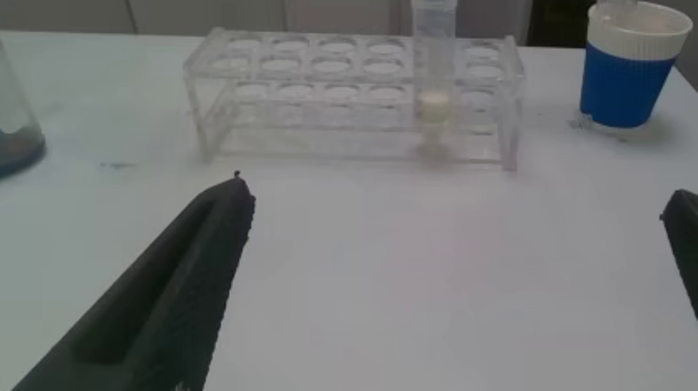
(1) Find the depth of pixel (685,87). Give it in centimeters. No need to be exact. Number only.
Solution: 50
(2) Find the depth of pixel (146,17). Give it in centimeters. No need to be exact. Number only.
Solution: 149
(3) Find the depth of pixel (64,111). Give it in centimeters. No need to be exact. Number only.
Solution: 51
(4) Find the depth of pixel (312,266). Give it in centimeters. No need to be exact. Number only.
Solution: 33
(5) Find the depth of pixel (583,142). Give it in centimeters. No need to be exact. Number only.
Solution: 43
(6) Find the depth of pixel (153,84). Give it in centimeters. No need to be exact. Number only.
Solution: 54
